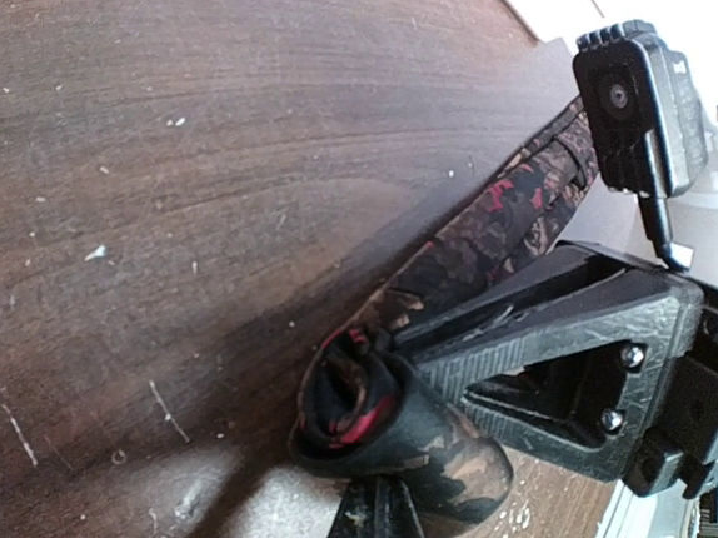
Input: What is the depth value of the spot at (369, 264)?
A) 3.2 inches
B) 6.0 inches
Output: B
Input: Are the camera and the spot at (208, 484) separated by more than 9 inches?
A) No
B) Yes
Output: A
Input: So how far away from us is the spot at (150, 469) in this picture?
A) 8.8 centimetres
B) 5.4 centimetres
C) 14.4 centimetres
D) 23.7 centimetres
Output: A
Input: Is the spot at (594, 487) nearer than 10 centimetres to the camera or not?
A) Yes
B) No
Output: B
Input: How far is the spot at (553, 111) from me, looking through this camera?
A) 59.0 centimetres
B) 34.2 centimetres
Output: B
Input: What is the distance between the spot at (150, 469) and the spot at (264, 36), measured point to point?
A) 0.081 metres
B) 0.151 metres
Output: B
